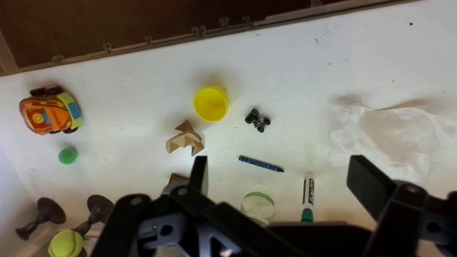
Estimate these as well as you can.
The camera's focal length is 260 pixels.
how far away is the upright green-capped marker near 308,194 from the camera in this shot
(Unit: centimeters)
Depth: 42.4 cm.
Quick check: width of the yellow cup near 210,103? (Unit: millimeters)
Probably around 59 mm.
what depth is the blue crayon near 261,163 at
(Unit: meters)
It's roughly 0.494 m from the lens.
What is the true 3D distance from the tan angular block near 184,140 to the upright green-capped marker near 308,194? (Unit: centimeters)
Best guess: 22.8 cm.
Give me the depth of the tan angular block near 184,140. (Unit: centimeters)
The camera is 46.5 cm from the tan angular block near 184,140.
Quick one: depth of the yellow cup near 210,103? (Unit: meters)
Around 0.437 m.
